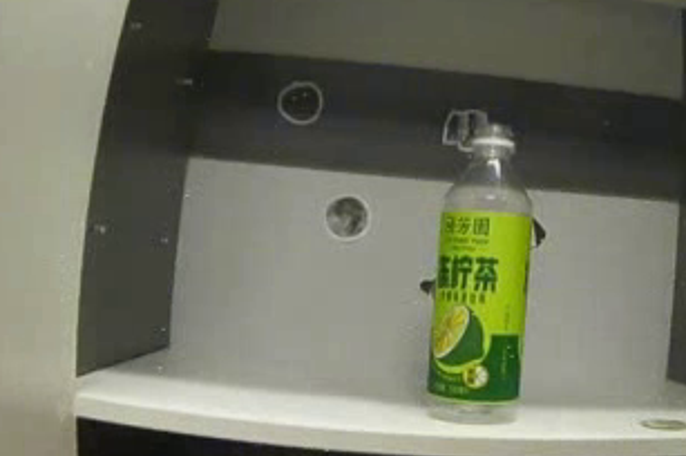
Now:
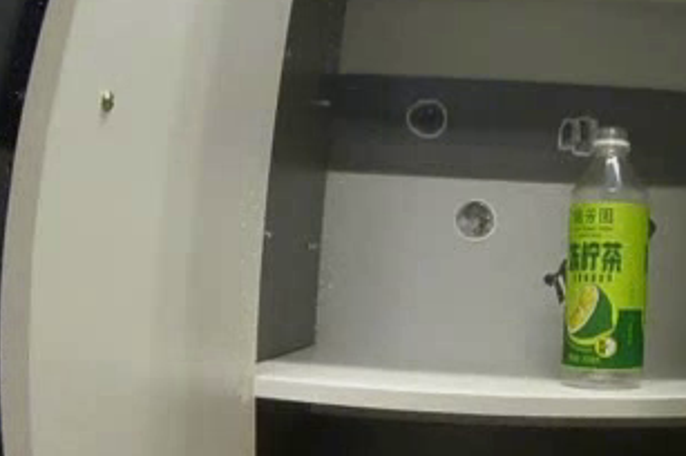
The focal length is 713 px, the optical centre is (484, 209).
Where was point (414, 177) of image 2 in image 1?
[283, 167]
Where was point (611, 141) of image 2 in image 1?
[495, 141]
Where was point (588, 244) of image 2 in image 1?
[460, 259]
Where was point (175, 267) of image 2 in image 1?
out of view
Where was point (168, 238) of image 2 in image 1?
out of view
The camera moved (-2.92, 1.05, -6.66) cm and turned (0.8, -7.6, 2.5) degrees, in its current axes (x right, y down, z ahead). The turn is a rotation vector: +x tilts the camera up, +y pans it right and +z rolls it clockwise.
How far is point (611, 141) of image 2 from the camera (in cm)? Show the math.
Same point in image 1: (495, 141)
Lens distortion: too large to triangulate
Depth by eye ≈ 52.4 cm
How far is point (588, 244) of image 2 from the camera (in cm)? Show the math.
Same point in image 1: (460, 259)
Lens distortion: small
With the camera's turn undone = (460, 259) rotated by (-0.8, 7.6, -2.5) degrees = (557, 268)
Disparity in x = 557 − 588 = -31 px
Pixels from centre = 557 − 484 = 73 px
Depth = (focal length × move right − pixels from centre × move ahead) / disparity = (713 × (-2.92) − 73 × (-6.66)) / (-31) = (-2081.96 − (-486.18)) / (-31) = -1595.78 / (-31) = 51.5 cm
